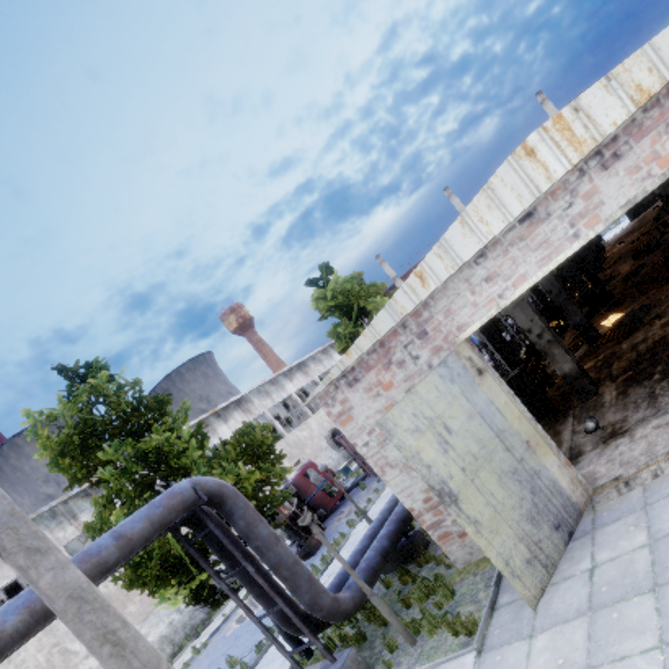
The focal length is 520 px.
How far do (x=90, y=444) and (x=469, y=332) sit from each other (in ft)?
30.5

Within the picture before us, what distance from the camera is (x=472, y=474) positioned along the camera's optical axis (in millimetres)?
8024

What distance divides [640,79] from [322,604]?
416 inches

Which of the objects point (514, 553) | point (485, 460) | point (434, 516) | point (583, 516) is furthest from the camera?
point (434, 516)

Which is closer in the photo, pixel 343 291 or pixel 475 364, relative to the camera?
pixel 475 364

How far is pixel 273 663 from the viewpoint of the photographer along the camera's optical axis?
14.3 m

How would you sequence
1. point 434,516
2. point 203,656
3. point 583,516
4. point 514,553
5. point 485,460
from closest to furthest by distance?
point 514,553, point 485,460, point 583,516, point 434,516, point 203,656

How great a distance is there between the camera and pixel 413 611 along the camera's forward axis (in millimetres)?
10635

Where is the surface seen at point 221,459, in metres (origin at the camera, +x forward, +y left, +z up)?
(13.13, 2.74, -3.18)

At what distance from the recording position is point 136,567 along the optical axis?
35.7 ft

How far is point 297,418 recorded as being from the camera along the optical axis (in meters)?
79.5

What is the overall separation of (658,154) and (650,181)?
1.22 feet

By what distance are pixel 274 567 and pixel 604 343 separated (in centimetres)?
1403

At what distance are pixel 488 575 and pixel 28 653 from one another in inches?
902

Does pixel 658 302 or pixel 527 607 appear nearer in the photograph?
pixel 527 607

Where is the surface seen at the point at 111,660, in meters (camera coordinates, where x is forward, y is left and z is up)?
(4.82, 2.07, -3.08)

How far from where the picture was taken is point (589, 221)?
26.6 ft

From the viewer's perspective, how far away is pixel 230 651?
62.6 feet

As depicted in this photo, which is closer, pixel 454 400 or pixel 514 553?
pixel 514 553

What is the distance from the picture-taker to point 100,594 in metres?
5.12

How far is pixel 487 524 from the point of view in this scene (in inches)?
301

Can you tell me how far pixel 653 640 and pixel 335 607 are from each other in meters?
6.65

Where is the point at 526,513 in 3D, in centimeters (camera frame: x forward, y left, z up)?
(811, -324, -300)
